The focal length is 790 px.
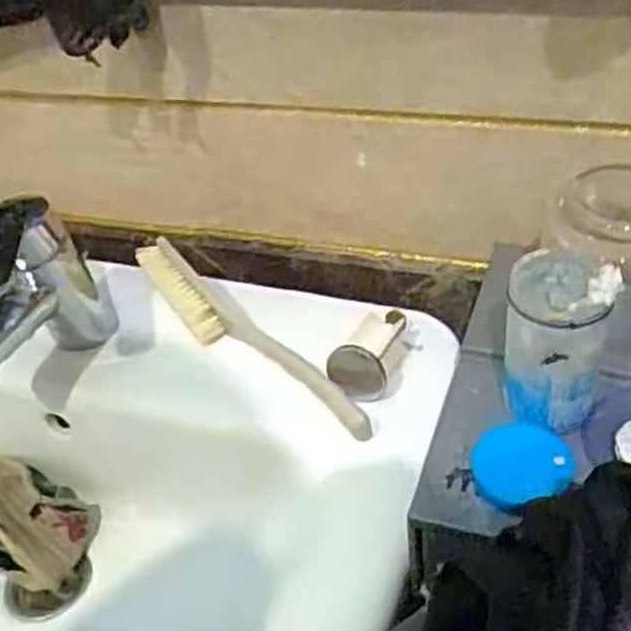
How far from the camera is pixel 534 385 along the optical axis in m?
0.39

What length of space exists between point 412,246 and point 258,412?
0.17 meters

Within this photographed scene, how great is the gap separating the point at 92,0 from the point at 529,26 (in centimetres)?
28.3

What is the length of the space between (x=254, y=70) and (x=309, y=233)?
13.5 cm

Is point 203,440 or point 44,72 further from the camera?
point 44,72

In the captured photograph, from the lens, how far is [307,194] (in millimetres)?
605

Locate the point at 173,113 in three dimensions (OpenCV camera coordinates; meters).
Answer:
(-0.104, -0.148, 0.597)

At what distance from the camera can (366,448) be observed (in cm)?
47.1

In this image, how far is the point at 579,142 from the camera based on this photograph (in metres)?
0.49

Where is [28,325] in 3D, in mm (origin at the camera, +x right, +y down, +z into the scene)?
(-176, 6, 497)

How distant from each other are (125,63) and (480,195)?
0.26m

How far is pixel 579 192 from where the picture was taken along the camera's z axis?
43.6 cm

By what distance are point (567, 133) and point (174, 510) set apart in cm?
37.0

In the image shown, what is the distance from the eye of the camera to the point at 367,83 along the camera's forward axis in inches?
20.53

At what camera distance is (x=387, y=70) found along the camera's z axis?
0.51 meters

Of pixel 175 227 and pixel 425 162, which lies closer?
pixel 425 162

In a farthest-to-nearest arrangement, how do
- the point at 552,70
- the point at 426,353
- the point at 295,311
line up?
the point at 295,311
the point at 426,353
the point at 552,70

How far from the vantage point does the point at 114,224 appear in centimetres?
70.2

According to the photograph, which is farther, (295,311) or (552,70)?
(295,311)

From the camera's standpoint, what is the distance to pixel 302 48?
515mm

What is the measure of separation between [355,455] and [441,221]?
19.2 cm

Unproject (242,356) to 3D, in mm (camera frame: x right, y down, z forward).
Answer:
(-50, 28, 547)

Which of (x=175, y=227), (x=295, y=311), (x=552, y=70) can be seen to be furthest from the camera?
(x=175, y=227)
